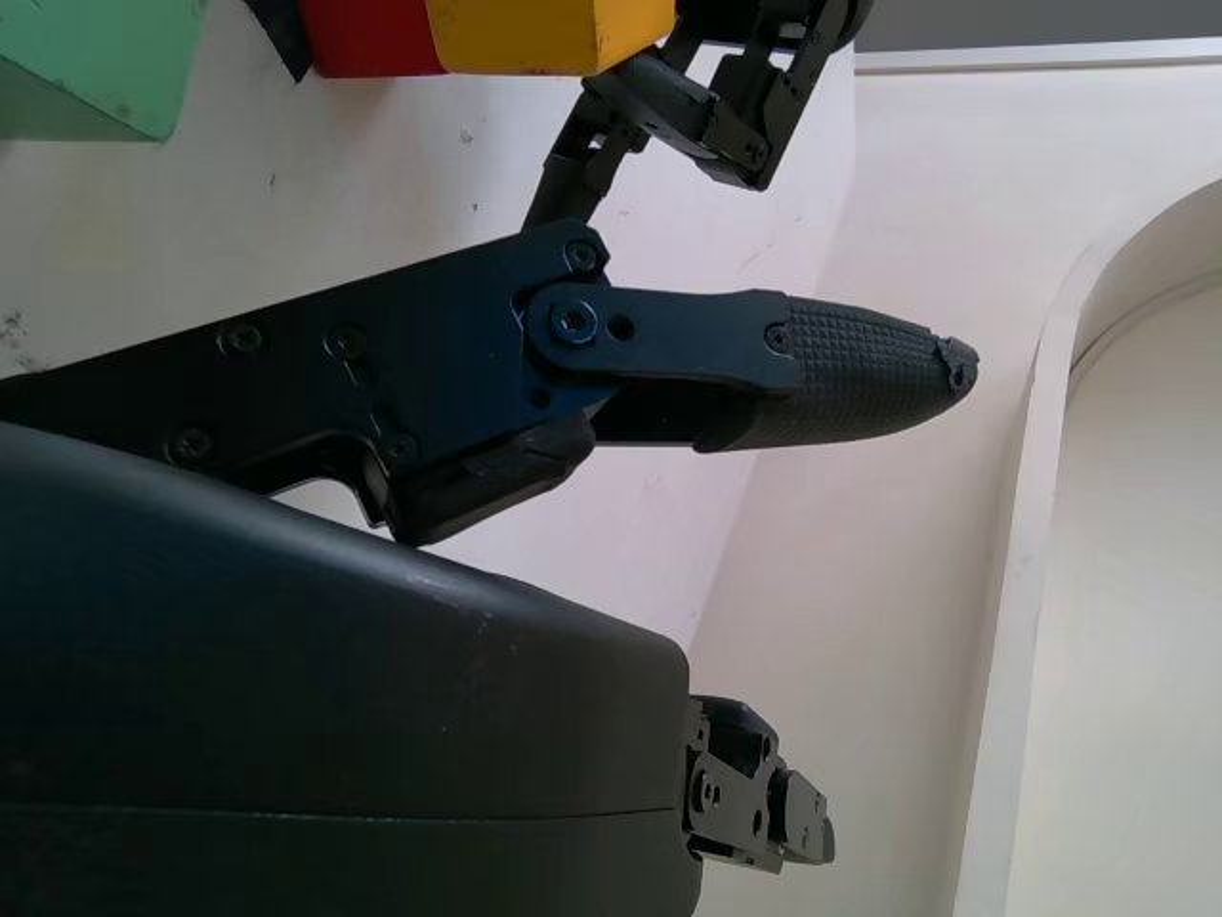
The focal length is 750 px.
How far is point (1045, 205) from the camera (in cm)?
88.1
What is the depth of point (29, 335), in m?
0.17
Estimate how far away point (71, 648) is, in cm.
4.6
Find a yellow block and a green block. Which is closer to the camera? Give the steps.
Yellow block: at (482, 37), depth ≈ 18.4 cm
Green block: at (90, 67), depth ≈ 12.2 cm
Depths: 12.2 < 18.4
Closer to the camera: green block
